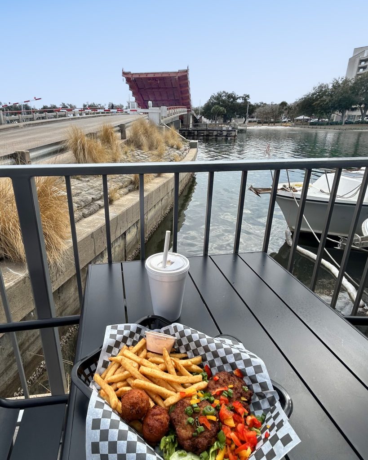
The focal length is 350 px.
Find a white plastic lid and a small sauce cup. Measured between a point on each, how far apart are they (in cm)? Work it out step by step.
White plastic lid: at (170, 264), depth ≈ 65.7 cm
Small sauce cup: at (159, 342), depth ≈ 55.7 cm
Difference across the image ≈ 11.6 cm
Depth difference = 65.7 - 55.7 = 10.0 cm
Straight-line distance = √(difference across the image² + depth difference²) = √(11.6² + 10.0²) = 15.3 cm
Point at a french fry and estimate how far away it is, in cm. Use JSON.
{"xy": [169, 376], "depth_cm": 49.8}
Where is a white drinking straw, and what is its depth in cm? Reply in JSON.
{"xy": [166, 248], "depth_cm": 63.2}
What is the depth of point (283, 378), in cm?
58.7
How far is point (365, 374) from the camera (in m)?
0.617
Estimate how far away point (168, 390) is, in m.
0.492
